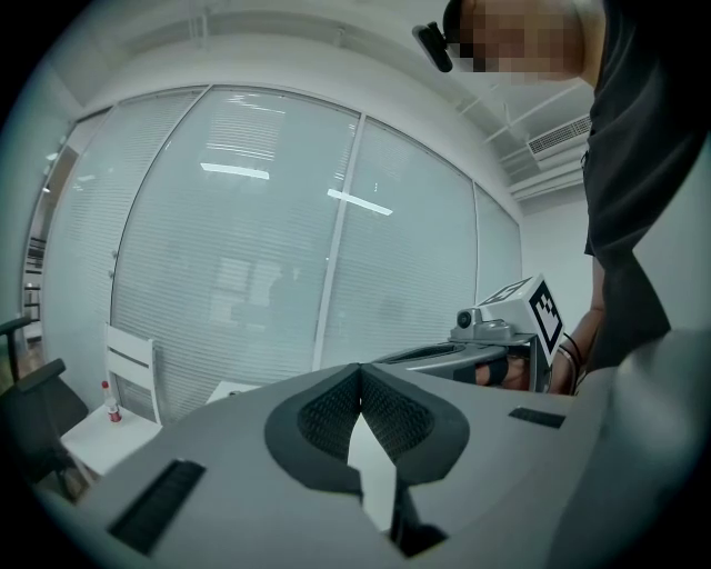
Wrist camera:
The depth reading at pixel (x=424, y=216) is 95 centimetres.
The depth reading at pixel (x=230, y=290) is 58 centimetres.
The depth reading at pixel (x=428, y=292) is 93 centimetres.
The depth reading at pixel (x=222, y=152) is 56 centimetres.
